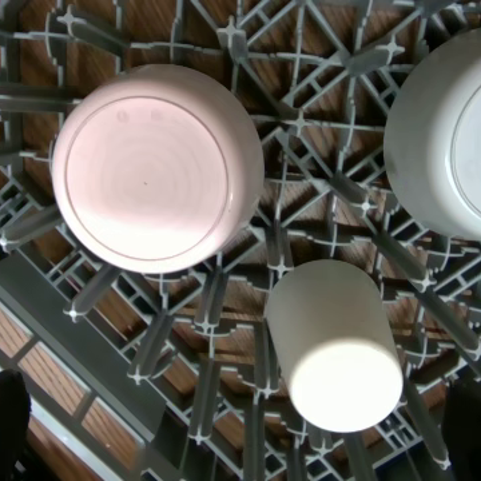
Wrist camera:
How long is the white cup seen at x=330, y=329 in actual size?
4.0 inches

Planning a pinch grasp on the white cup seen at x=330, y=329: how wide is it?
2.4 inches

